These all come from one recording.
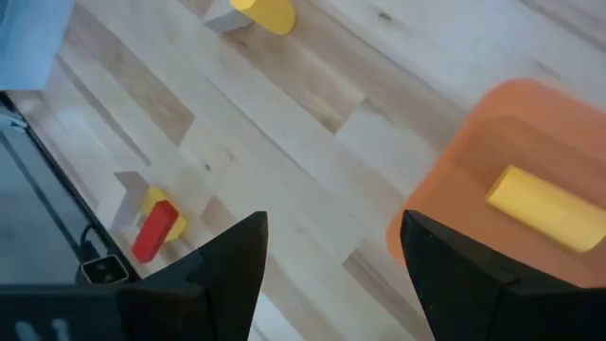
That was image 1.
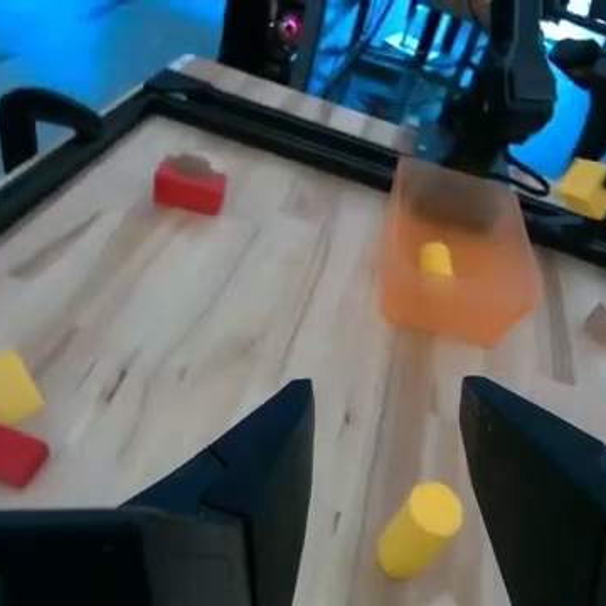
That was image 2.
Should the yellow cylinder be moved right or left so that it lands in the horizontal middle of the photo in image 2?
left
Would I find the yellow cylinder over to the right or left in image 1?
right
